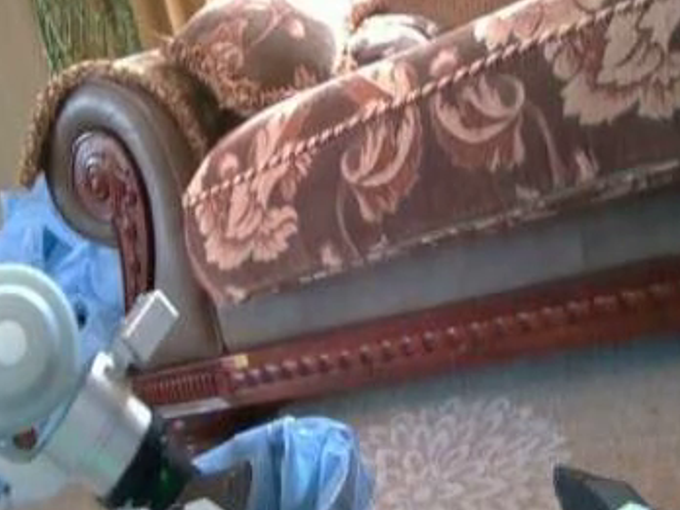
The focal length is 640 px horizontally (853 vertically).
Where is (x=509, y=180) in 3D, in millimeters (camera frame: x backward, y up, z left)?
(-876, 77, -235)

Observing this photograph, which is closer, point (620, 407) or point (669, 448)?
point (669, 448)

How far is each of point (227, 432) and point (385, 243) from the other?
52.6cm

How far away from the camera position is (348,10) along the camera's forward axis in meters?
1.618

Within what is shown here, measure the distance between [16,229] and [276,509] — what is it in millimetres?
1322

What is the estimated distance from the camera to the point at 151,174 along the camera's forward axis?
3.903 feet

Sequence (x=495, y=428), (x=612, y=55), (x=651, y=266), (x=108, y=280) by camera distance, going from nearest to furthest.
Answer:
(x=612, y=55), (x=651, y=266), (x=495, y=428), (x=108, y=280)

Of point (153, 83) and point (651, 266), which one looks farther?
point (153, 83)

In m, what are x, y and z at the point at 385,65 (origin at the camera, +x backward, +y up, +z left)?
(-0.976, 0.216, -0.071)

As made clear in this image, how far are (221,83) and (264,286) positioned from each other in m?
0.304

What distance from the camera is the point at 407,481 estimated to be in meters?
1.007

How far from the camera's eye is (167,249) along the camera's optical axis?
1.211 m

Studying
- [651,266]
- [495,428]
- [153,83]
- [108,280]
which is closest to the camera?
[651,266]

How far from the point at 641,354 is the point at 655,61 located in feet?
1.356

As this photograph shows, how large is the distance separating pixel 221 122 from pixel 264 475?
71.2cm

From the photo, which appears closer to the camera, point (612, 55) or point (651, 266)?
point (612, 55)

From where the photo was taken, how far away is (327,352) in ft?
3.742

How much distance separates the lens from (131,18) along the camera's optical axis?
2435mm

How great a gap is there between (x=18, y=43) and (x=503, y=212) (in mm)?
2672

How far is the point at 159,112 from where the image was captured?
118.1cm

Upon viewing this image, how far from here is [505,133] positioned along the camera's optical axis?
2.861 feet

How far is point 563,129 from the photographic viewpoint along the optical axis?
84.0 centimetres

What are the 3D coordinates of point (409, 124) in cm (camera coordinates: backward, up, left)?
(-92.5, 14.2, -10.2)
